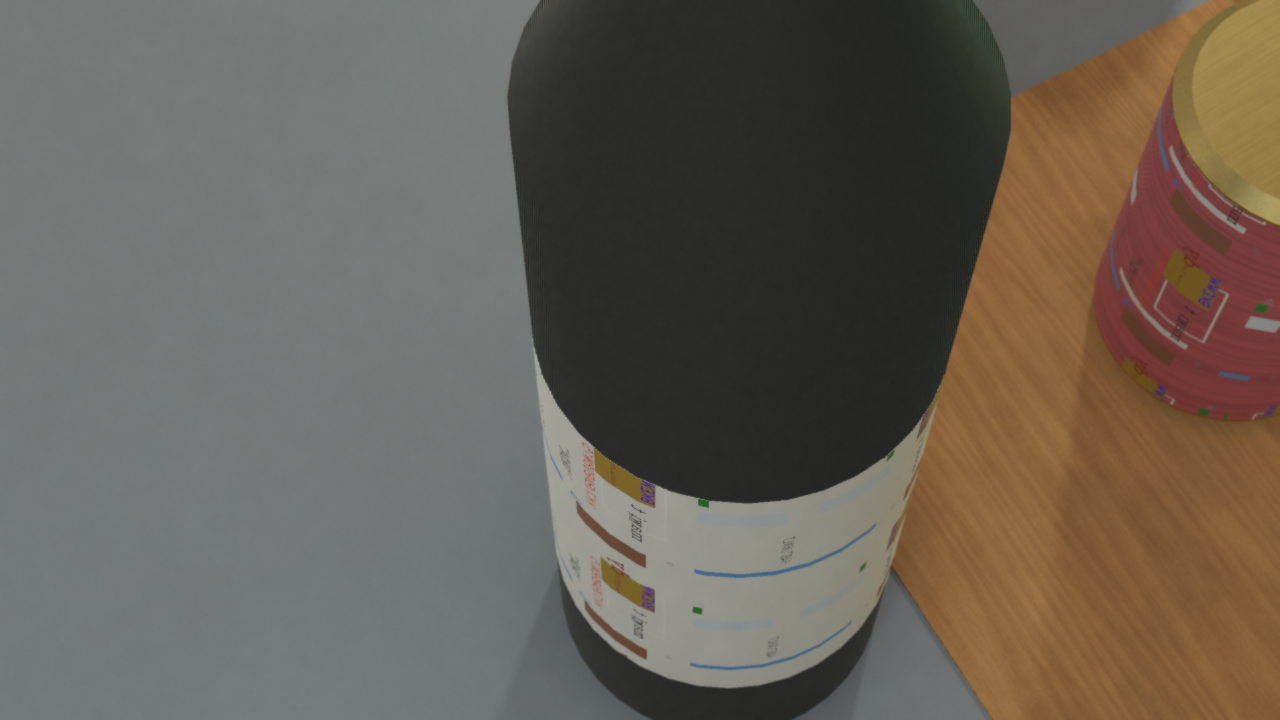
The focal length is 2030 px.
[INFO] the spot at (294, 102) depth estimate: 64 centimeters
[INFO] farther item, the spot at (1262, 664) vs the spot at (702, 252): The spot at (1262, 664)
[INFO] distance from camera to the spot at (634, 519): 43 centimeters
[INFO] range to the spot at (631, 224): 33 centimeters
[INFO] nearest to cam (the spot at (1108, 163)|the spot at (574, 254)): The spot at (574, 254)
